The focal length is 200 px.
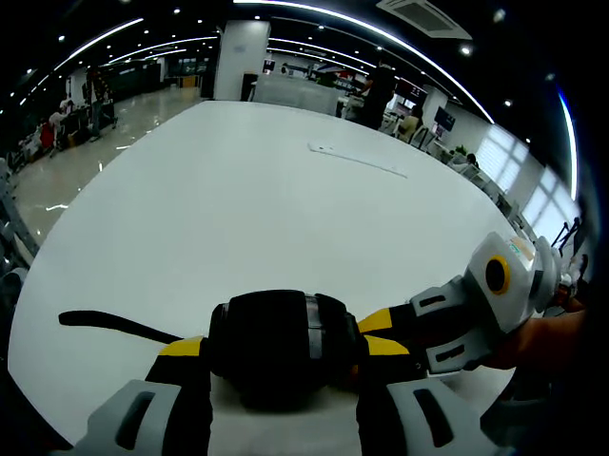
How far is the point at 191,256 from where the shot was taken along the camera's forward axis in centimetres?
18.5

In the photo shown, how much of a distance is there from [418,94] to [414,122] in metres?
1.122

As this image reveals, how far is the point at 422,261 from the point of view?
0.260 metres

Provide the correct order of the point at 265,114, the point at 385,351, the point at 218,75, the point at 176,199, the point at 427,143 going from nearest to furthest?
the point at 385,351 < the point at 176,199 < the point at 265,114 < the point at 427,143 < the point at 218,75

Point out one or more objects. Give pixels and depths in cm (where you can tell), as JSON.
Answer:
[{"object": "desk", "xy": [266, 209], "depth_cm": 25.9}, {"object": "tape measure", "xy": [277, 327]}, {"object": "power strip", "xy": [358, 161], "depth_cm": 47.0}, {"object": "strap", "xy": [104, 323]}]

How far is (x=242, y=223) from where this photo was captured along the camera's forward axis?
0.760ft

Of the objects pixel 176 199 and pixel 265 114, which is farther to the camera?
pixel 265 114

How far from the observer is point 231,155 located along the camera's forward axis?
1.139ft

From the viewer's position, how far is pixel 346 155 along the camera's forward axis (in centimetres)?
47.8

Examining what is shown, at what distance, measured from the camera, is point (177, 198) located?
238mm

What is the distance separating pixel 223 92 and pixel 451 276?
540.3cm

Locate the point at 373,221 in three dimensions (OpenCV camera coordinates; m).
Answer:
(0.124, -0.028, 0.295)

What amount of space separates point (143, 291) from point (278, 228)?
0.544 ft

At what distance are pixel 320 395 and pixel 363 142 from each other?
29.29 inches

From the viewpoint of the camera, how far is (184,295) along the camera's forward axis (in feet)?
0.512

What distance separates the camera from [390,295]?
20.5 centimetres

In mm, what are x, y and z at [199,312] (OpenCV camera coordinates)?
(-81, 61, 151)

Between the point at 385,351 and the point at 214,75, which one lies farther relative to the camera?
the point at 214,75
